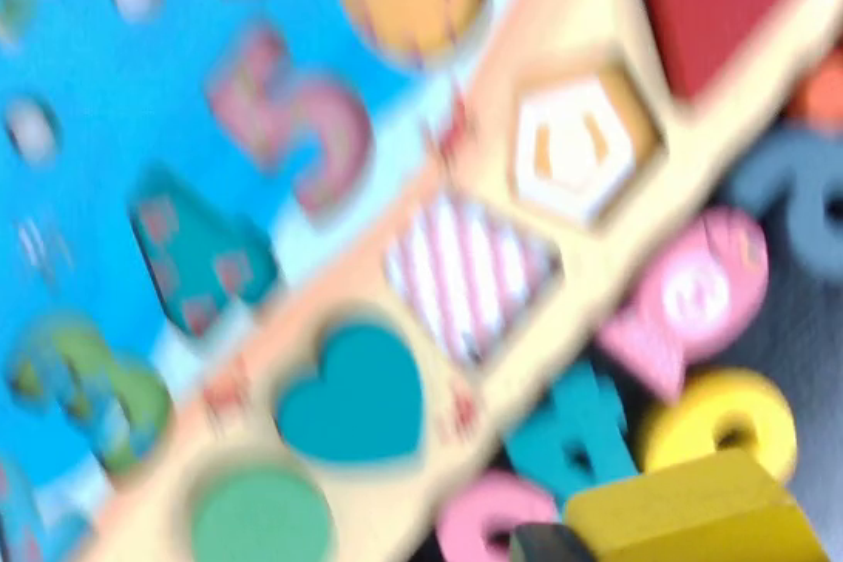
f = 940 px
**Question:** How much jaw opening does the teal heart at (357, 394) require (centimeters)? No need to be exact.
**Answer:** 3 centimeters.

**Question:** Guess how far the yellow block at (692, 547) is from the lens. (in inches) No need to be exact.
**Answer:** 4 inches.

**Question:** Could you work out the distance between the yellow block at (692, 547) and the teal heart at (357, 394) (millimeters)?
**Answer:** 115 millimeters.

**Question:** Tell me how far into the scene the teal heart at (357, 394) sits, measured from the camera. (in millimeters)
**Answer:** 212 millimeters.

